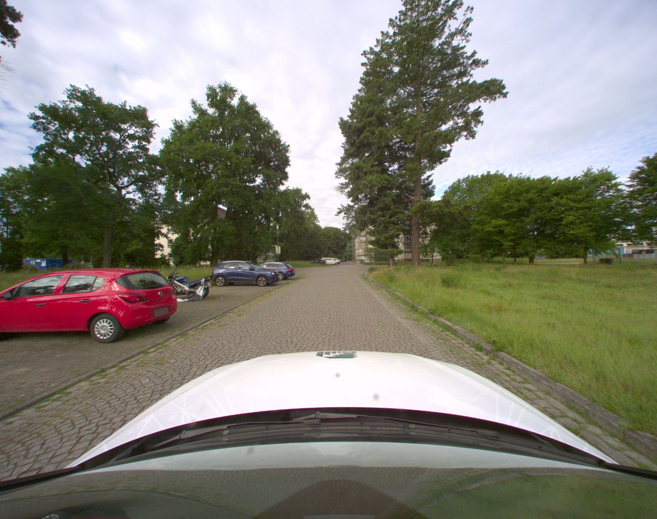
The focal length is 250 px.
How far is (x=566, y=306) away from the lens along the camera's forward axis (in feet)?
22.5

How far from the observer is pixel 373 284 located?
1581 cm

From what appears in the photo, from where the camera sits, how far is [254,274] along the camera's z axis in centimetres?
1527

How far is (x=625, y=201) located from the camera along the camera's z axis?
64.9ft

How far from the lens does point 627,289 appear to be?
906 centimetres

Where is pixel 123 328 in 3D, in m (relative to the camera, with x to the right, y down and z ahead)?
(-4.30, 1.42, 5.04)

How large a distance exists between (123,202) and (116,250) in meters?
7.81

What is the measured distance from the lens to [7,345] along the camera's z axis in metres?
4.82

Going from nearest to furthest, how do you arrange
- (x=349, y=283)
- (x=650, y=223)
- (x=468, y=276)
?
(x=468, y=276)
(x=349, y=283)
(x=650, y=223)

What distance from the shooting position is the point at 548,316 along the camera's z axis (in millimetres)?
5653

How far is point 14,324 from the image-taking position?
5.05 meters

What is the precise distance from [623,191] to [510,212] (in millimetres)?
8700

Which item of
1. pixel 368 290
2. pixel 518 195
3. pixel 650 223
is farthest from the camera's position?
pixel 518 195

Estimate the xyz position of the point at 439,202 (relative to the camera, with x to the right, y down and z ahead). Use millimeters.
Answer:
(8892, -4573, 20475)

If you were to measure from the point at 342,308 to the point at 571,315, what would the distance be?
5.70 m

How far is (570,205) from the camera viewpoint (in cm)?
2457

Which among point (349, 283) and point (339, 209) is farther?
point (339, 209)

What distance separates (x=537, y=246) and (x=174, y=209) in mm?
40186

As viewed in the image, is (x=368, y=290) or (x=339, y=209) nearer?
(x=368, y=290)

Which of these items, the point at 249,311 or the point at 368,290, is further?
the point at 368,290

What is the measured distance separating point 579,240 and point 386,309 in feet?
108

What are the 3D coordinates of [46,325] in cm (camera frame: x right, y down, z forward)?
(-588, 137, 504)

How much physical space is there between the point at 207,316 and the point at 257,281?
26.7ft
